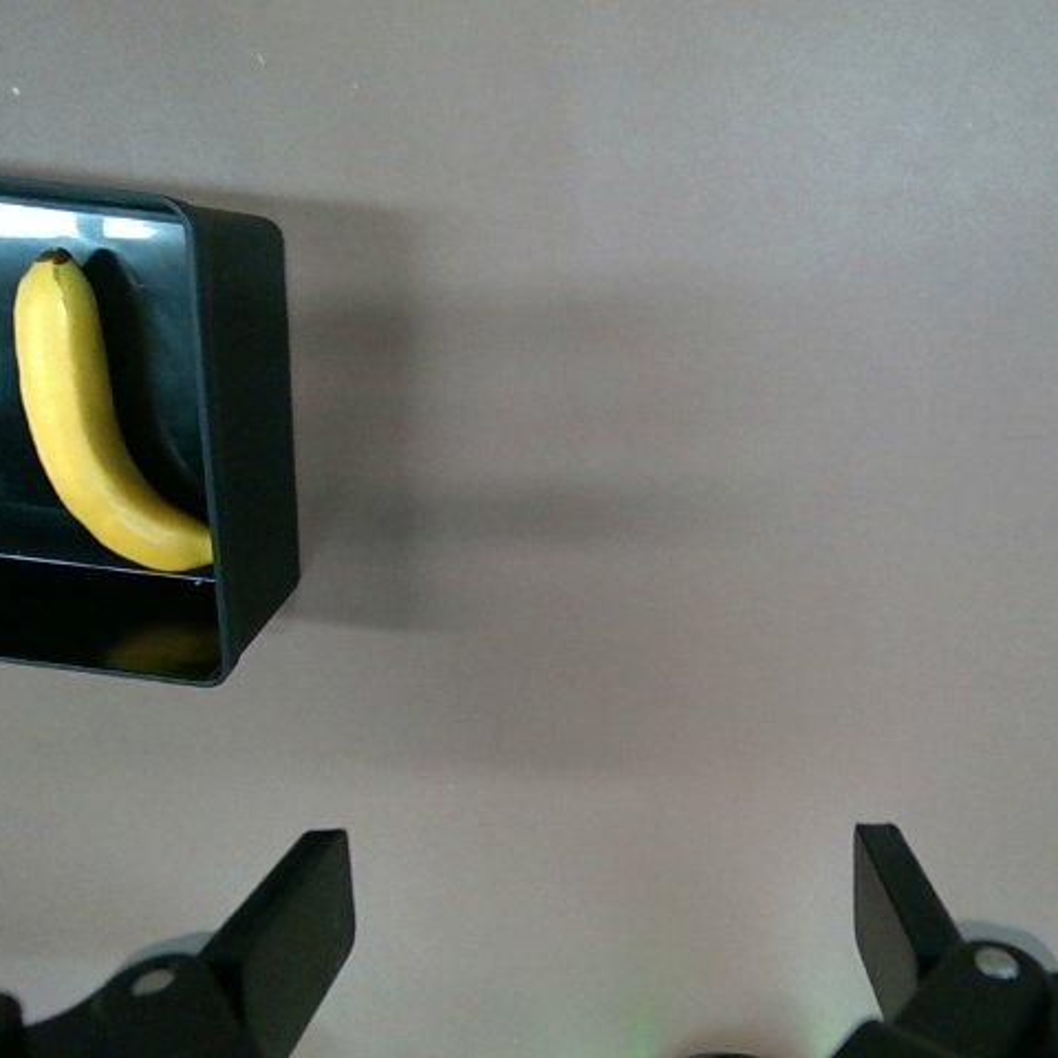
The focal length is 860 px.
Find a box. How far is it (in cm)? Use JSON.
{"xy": [210, 347], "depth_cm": 39.0}
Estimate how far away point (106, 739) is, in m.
0.586
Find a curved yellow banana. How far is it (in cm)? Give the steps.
Location: (65, 380)
Edge pixels: (20, 280), (160, 569)
Apparent size = sqrt((160 - 20)**2 + (569 - 280)**2) = 321 px
True size ~ 16.9 cm
Distance = focal length * true size / apparent size = 860 * 16.9 / 321 = 45.3 cm
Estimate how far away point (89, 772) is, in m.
0.597
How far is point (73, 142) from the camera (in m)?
0.451
